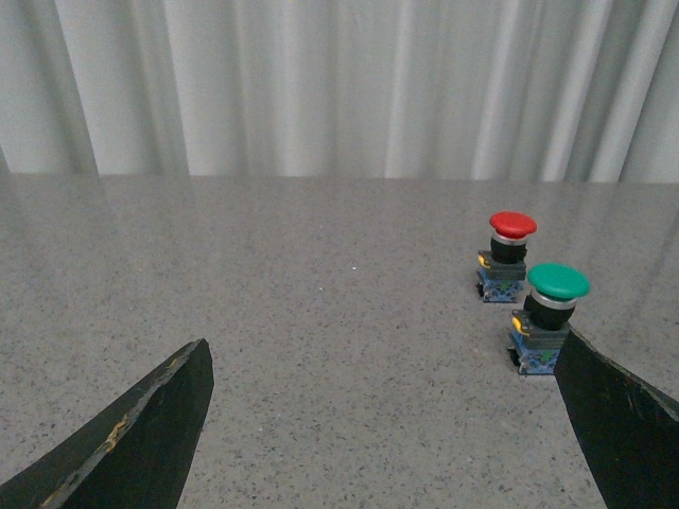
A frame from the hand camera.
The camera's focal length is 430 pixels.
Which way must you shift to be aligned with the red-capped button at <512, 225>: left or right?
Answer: Right for the red-capped button at <512, 225>.
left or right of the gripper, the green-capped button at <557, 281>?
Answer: Confirmed: right.
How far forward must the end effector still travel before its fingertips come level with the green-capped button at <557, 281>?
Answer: 0.152m more.
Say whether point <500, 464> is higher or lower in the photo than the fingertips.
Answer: In the photo, point <500, 464> appears lower than the fingertips.
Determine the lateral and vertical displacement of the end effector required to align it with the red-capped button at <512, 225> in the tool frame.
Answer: Move the gripper 0.135m right and 0.080m down.
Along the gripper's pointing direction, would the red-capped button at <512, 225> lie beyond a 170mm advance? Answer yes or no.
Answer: Yes.
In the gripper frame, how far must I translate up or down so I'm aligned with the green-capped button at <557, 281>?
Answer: The gripper should go 0.078m down.
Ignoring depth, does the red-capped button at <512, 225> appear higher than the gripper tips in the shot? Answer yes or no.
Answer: Yes.
